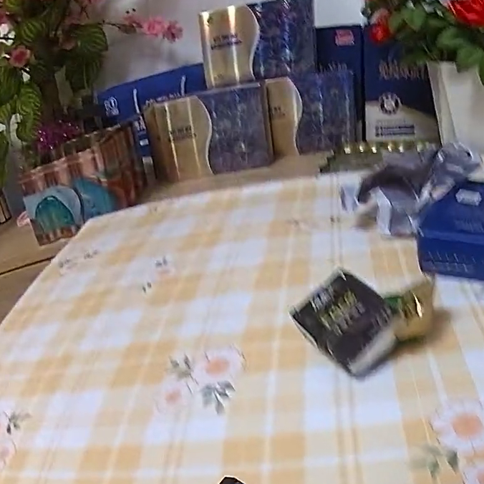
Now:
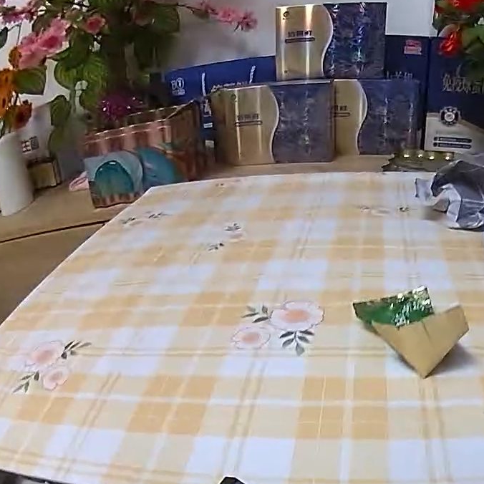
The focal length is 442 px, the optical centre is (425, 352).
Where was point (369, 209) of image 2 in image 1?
[299, 223]
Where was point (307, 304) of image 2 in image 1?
[228, 350]
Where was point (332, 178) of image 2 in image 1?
[264, 190]
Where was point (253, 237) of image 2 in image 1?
[181, 271]
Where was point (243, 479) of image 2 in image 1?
out of view
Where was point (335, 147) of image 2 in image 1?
[274, 149]
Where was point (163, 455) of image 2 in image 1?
out of view
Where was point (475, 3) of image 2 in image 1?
out of view
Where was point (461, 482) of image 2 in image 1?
out of view
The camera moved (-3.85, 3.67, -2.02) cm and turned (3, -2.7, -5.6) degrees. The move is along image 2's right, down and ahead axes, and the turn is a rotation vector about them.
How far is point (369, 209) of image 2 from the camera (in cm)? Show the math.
Same point in image 1: (299, 223)
Lens distortion: too large to triangulate
Depth by eye ≈ 48.9 cm
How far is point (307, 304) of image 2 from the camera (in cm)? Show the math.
Same point in image 1: (228, 350)
Lens distortion: too large to triangulate
Depth by eye ≈ 32.0 cm
